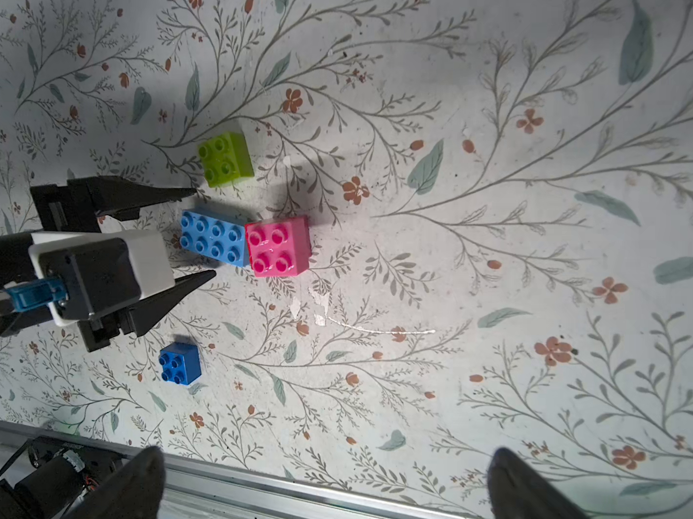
1. Tell me if the lime green brick at (224, 155) is wider than 5.7 cm. (Y/N)
N
2. Now find how far the pink brick at (280, 242) is from the lime green brick at (224, 155). No need to be exact.
9 cm
